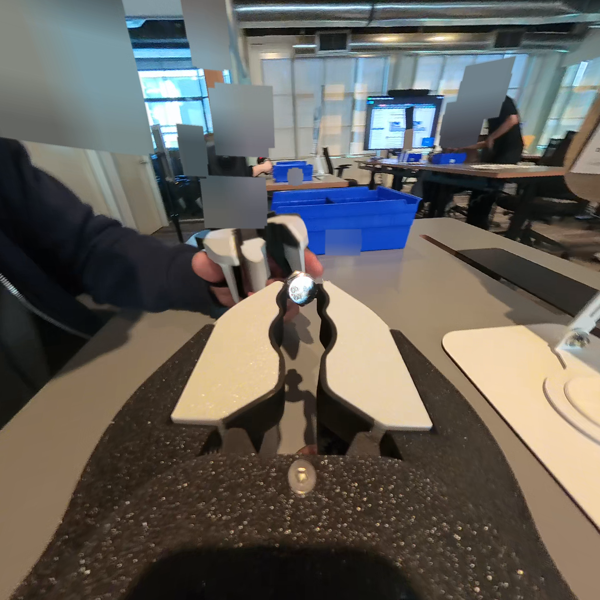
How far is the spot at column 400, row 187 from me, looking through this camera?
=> About 386.2 cm
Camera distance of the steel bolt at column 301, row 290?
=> About 13.5 cm
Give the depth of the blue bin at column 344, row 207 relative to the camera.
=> About 47.2 cm
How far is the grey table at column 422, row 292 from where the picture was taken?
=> About 38.2 cm
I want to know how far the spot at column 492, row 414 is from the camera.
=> About 20.5 cm
